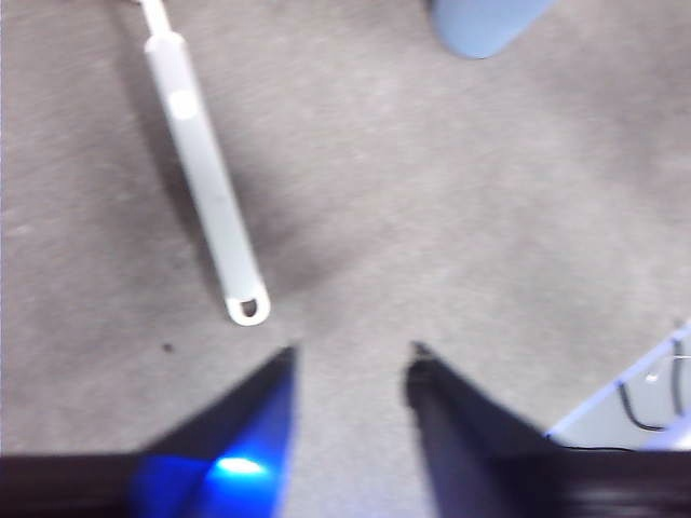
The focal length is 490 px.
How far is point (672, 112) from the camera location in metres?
0.370

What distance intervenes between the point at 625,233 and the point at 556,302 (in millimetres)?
76

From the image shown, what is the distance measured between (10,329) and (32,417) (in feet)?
0.144

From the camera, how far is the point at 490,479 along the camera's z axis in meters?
0.080

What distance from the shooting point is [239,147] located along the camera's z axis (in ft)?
0.945

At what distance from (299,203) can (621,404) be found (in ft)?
0.765

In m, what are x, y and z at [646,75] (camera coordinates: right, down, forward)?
(0.221, -0.140, 0.373)

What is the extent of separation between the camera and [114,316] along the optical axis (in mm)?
251

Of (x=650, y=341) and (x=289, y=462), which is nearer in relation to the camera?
(x=289, y=462)

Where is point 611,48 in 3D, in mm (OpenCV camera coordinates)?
(194, -160, 371)

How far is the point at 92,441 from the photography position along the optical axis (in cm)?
23.6

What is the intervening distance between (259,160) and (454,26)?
15.8cm

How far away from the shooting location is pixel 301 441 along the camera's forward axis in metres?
0.257

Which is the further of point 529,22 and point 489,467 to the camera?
point 529,22

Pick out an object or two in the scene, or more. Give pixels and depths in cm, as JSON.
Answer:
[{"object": "brush handle", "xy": [206, 172], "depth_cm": 26.3}]

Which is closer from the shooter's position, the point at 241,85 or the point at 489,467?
the point at 489,467

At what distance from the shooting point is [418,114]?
32.1cm

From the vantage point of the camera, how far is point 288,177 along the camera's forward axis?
0.953 ft
